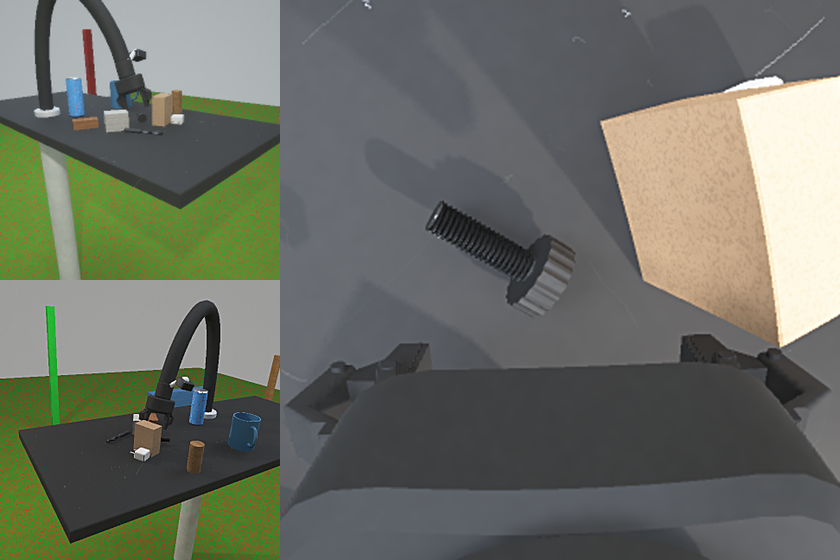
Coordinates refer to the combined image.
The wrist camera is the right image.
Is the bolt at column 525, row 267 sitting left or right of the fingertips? Left.
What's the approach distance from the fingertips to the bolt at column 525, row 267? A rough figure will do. ~3 centimetres.
